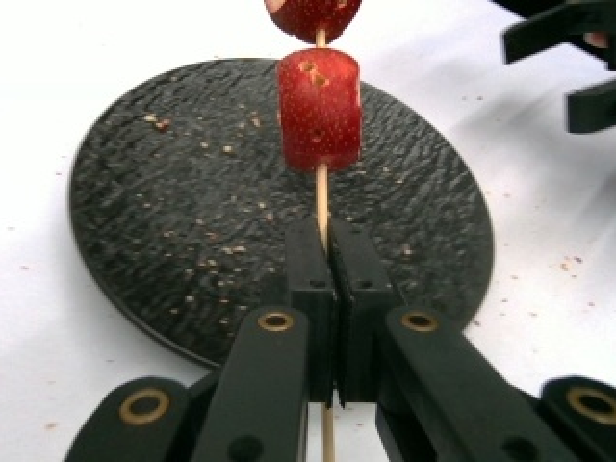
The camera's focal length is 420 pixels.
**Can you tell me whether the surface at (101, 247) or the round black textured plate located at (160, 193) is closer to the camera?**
the surface at (101, 247)

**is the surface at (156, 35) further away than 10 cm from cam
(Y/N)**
Y

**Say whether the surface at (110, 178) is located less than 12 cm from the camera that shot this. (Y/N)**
N

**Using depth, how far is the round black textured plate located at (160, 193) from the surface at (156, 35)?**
16.6 cm

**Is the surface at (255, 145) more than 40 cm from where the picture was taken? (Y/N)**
N

